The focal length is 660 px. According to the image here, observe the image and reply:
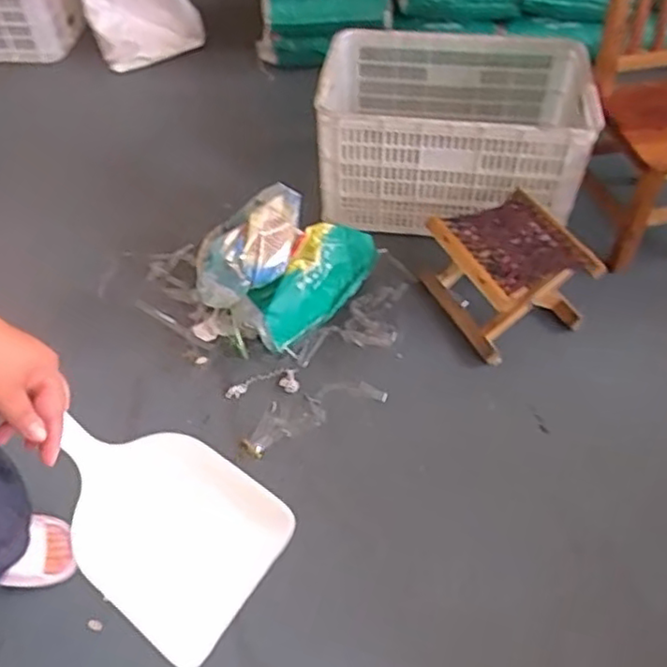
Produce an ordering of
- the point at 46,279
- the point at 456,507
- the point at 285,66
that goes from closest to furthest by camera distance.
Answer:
1. the point at 456,507
2. the point at 46,279
3. the point at 285,66

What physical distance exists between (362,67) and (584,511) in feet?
4.25

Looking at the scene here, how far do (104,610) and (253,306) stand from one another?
64.0 cm

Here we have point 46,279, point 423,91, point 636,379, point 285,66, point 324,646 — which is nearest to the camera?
point 324,646

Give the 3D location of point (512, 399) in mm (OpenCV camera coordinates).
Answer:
(363, 134, 1335)

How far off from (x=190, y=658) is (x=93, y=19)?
95.76 inches

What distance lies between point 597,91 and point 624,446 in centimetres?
88.7

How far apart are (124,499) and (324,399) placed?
2.705 ft

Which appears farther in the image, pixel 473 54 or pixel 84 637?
pixel 473 54

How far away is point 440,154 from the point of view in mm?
1519

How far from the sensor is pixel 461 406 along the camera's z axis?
52.38 inches

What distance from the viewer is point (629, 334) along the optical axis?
144.1 centimetres

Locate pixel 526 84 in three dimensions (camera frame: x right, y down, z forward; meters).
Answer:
(0.534, -0.687, 1.822)

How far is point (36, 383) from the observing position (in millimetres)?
482

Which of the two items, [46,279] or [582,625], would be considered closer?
[582,625]

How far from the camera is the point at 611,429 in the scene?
128.6cm

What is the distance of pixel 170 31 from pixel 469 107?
3.862 feet

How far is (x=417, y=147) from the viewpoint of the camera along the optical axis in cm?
152.1

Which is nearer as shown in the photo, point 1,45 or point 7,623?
point 7,623

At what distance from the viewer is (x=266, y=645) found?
3.290 ft

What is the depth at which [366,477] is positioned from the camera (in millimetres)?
1245

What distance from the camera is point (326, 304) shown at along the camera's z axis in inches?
55.96

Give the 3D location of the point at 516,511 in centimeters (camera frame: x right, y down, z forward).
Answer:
(32.8, 31.8, 118.4)
